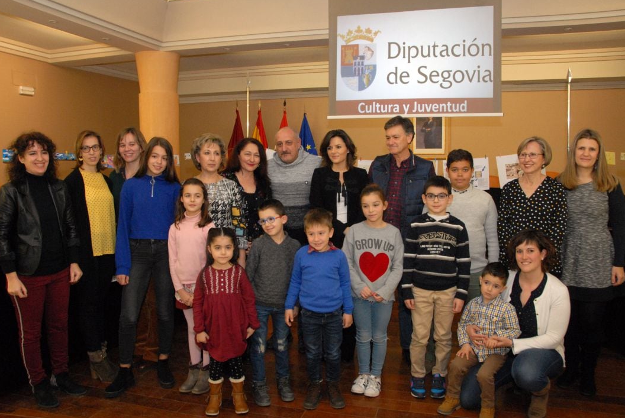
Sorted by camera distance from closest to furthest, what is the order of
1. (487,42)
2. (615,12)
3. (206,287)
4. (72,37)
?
(206,287) < (487,42) < (615,12) < (72,37)

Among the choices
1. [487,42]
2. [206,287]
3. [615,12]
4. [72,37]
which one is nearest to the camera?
[206,287]

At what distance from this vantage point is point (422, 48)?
3704mm

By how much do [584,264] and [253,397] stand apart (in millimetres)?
2186

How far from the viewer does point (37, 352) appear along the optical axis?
2.84 metres

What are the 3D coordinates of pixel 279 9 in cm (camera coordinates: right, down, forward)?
(-39, -231, 555)

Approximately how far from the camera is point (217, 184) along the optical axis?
3.05 meters

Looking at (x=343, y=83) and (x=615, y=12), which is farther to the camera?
(x=615, y=12)

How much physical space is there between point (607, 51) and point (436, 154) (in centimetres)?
269

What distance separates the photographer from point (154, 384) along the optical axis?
3172 millimetres

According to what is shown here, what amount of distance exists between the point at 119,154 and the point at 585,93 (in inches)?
268

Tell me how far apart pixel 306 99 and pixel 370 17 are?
447cm

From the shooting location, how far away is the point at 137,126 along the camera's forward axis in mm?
8865

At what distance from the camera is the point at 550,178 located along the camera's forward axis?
2.99 m

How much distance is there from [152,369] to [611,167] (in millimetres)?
7092

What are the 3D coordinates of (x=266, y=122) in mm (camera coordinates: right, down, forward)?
(-809, -1535, 8499)

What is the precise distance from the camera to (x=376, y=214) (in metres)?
2.88

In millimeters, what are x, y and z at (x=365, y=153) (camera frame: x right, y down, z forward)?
(873, -917, 7949)

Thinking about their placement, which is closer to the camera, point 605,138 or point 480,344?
point 480,344

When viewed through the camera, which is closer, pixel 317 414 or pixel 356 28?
pixel 317 414

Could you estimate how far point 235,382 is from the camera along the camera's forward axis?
9.10 ft

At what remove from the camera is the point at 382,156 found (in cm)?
333

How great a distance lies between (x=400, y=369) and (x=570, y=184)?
1673 mm
